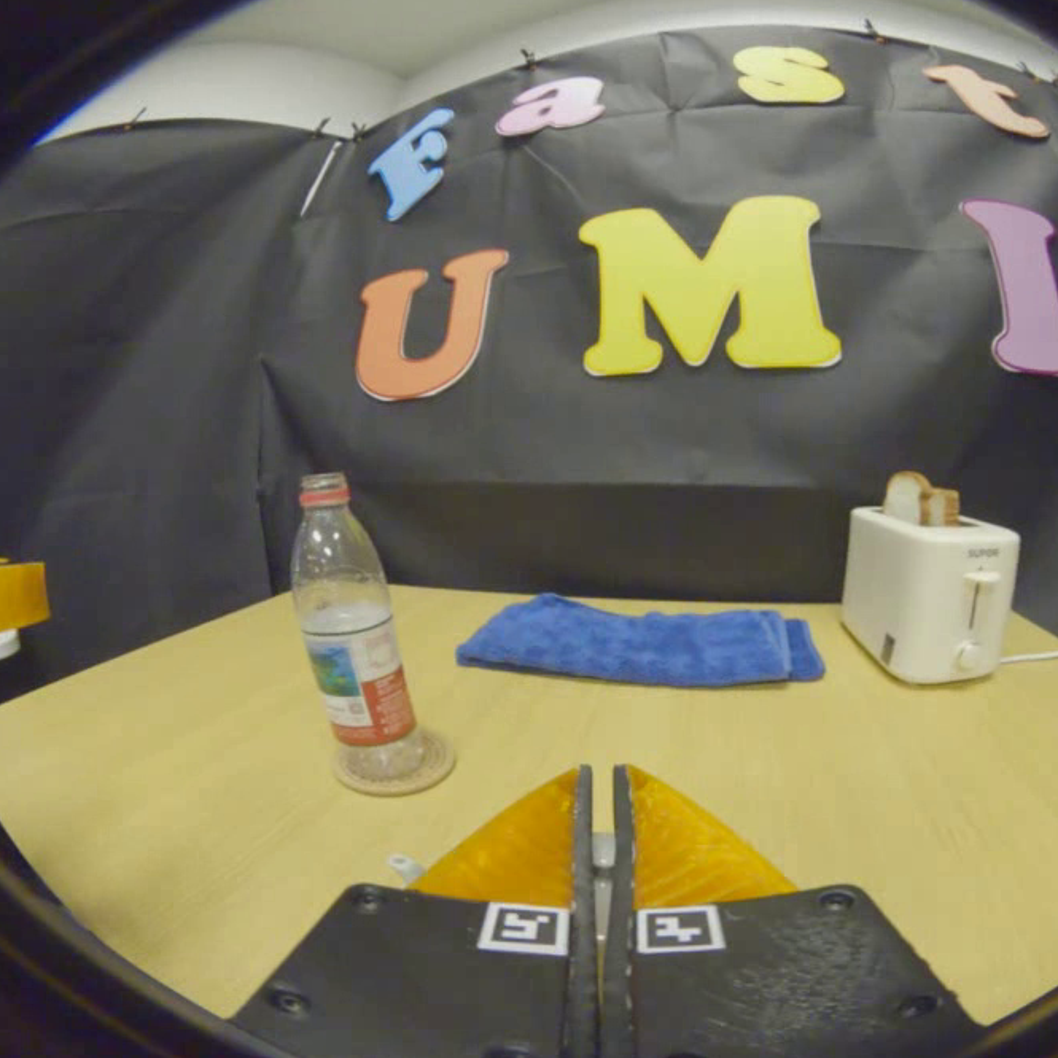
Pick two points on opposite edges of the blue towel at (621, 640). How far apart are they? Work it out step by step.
Physical size: about 37.3 cm
Opposite edges: (479, 630), (819, 656)
Size in the image = sqrt((819 - 479)^2 + (656 - 630)^2) = 341 px
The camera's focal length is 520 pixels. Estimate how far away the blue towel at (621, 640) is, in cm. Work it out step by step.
Distance = focal length * physical size / size in the image = 520 * 37.3 / 341 = 56.9 cm
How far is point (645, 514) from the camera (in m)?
0.75
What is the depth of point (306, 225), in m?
0.76
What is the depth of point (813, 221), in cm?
53.8
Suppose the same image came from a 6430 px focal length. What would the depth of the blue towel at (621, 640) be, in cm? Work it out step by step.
Distance = focal length * physical size / size in the image = 6430 * 37.3 / 341 = 703.3 cm
